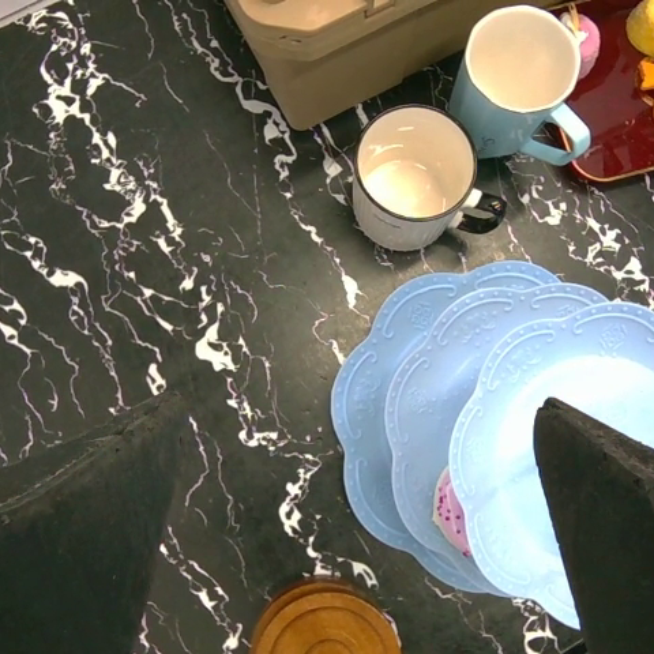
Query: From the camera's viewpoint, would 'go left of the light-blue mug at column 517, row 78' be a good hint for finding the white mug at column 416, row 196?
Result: Yes
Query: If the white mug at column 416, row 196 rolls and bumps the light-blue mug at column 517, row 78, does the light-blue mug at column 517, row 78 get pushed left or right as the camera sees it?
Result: Right
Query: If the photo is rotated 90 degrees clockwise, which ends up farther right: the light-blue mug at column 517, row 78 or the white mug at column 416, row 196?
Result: The light-blue mug
